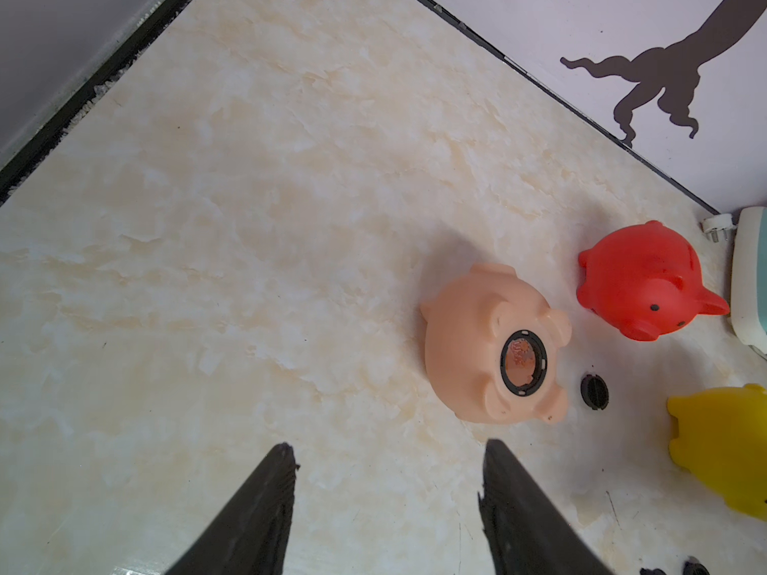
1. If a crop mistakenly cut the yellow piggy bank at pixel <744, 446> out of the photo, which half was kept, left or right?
Left
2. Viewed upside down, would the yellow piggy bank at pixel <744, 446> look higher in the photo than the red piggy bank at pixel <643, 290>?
Yes
